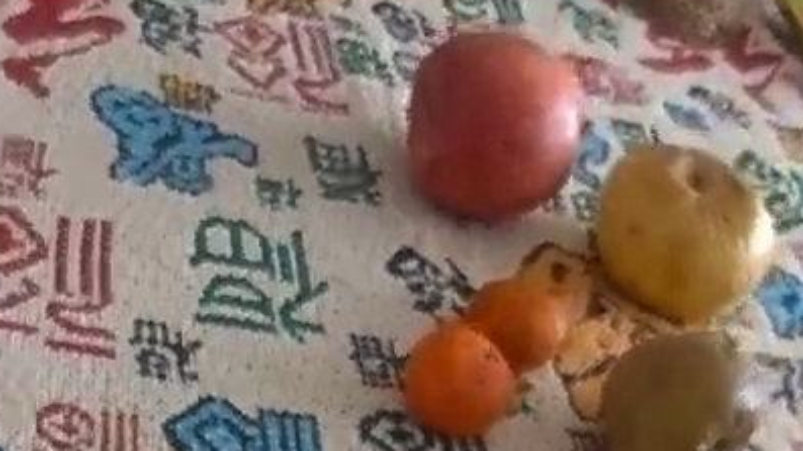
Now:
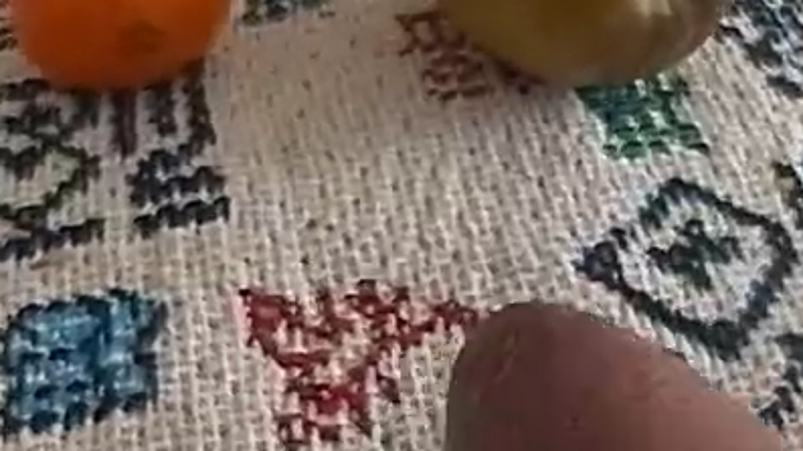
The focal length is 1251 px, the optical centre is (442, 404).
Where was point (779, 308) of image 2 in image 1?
out of view
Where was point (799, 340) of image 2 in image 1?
out of view
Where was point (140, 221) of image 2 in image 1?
out of view
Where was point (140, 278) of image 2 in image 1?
out of view
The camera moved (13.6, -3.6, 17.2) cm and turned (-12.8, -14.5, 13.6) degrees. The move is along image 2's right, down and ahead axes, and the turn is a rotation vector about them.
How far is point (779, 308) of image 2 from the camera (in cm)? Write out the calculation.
In image 1: out of view, so can't triangulate
Depth ≈ 16.5 cm
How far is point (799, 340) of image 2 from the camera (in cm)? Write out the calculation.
In image 1: out of view, so can't triangulate
Depth ≈ 16.2 cm
